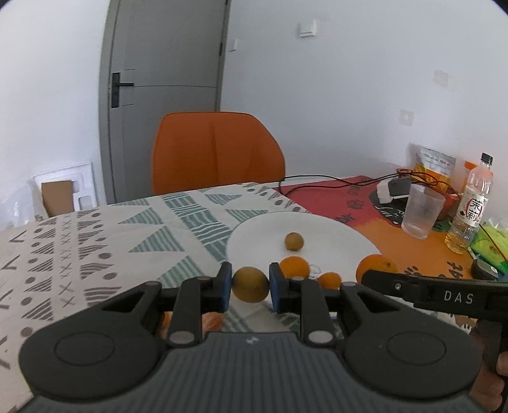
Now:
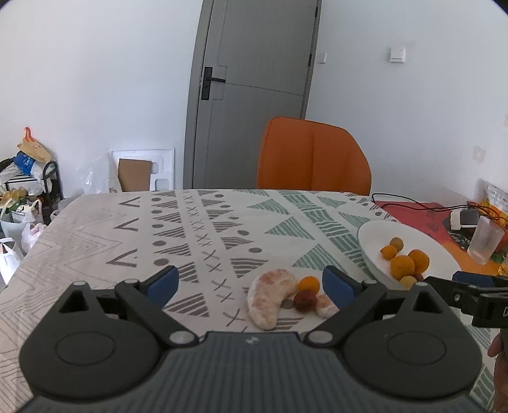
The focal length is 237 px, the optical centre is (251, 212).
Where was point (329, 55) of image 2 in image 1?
[240, 41]
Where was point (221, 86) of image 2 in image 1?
[130, 90]
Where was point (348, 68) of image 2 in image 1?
[258, 51]
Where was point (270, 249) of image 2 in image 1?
[127, 272]
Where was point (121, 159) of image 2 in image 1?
[43, 184]
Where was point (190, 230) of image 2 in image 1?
[57, 261]
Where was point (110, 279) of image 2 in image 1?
out of view
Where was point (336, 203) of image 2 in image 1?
[228, 199]
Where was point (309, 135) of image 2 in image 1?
[209, 127]
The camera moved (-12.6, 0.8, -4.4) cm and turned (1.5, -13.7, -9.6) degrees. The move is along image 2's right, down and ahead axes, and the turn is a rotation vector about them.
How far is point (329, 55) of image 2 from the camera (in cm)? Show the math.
In image 1: (240, 41)
Lens distortion: too large to triangulate
Depth ≈ 132.7 cm
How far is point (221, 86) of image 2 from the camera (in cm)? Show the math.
In image 1: (130, 90)
Lens distortion: too large to triangulate
Depth ≈ 143.7 cm
